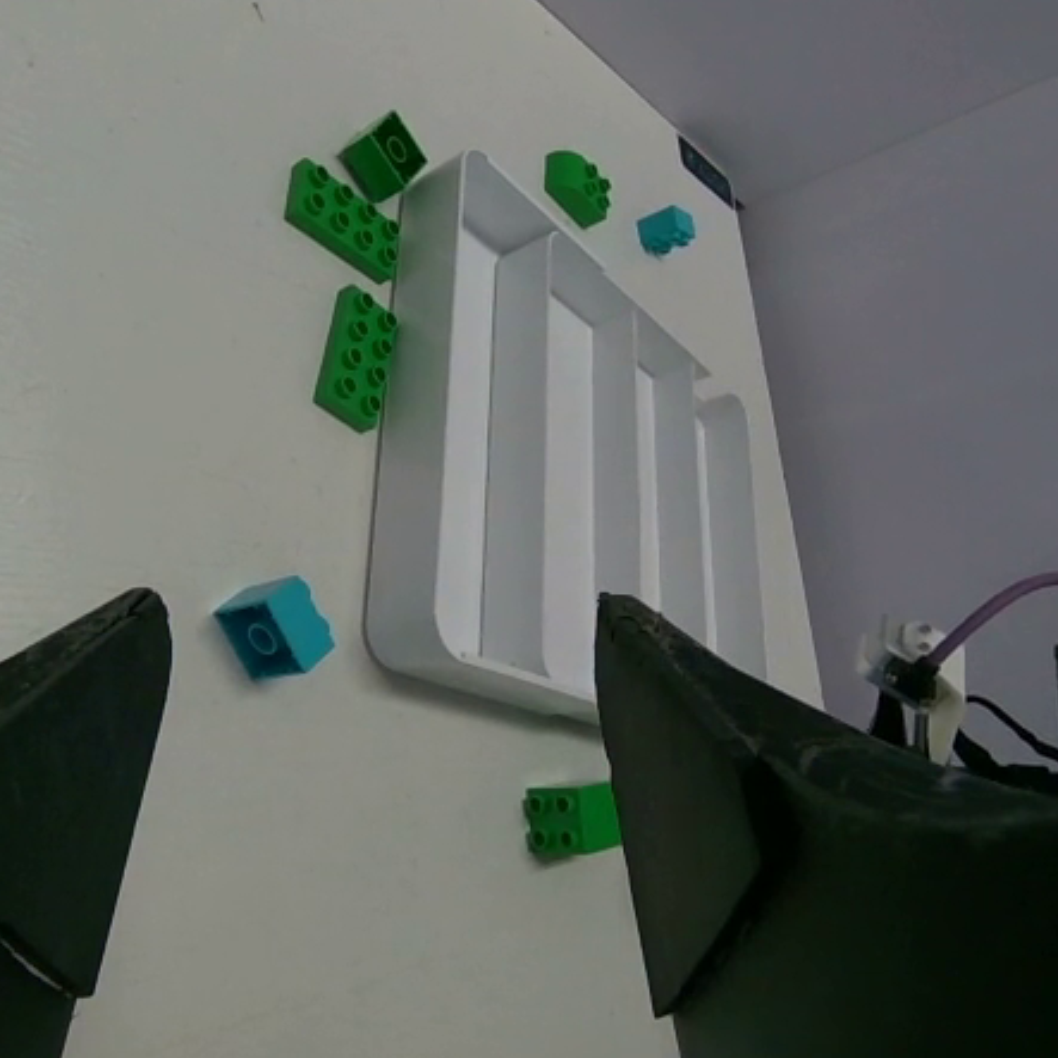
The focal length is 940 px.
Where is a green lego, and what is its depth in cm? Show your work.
Position in the image: (574, 817)
Endpoints: (565, 787), (576, 856)
Size in pixels = sqrt((576 - 565)**2 + (856 - 787)**2) = 70 px
True size ~ 3.2 cm
Depth = focal length * true size / size in pixels = 940 * 3.2 / 70 = 43.0 cm
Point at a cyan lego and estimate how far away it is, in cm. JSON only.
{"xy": [273, 626], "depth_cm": 34.0}
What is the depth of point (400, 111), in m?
0.514
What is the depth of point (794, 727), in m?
0.090
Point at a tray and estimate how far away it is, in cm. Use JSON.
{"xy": [426, 404], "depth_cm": 42.7}
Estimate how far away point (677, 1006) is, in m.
0.102
